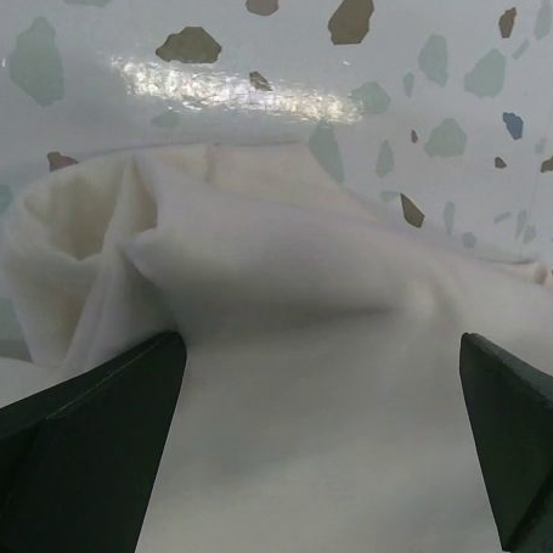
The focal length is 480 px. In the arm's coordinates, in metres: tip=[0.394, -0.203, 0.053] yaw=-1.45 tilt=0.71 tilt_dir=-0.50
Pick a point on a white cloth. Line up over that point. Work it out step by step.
White cloth: pixel (320, 438)
Where the gripper would land: (300, 324)
Gap right in the image ≈ 0.011 m
Gap up in the image ≈ -0.056 m
Image right, in the arm's axes = (cos(yaw), sin(yaw)) = (cos(-1.45), sin(-1.45)) = (0.121, -0.993)
Image up, in the arm's axes = (-sin(yaw), cos(yaw)) = (0.993, 0.121)
Move = gap right · image right + gap up · image up = 0.011 · (0.121, -0.993) + (-0.056) · (0.993, 0.121) = (-0.054, -0.018) m
New position = tip + move = (0.394, -0.203) + (-0.054, -0.018) = (0.340, -0.221) m
Distance to move = √((-0.054)² + (-0.018)²) = 0.057 m
Already lined up (within 0.02 m)? 0.057 ≥ 0.02, so no
